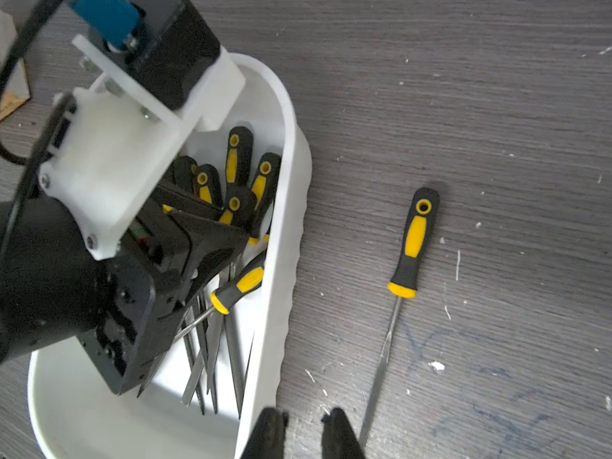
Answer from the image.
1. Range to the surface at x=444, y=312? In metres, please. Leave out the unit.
0.202
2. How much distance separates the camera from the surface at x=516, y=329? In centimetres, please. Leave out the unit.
18.8
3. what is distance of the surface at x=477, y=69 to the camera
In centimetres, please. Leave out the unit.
20.5
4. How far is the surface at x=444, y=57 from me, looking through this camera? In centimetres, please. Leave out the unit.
21.3
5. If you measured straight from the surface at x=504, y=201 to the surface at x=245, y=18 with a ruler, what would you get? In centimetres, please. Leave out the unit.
22.6
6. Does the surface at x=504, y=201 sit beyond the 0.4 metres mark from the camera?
No
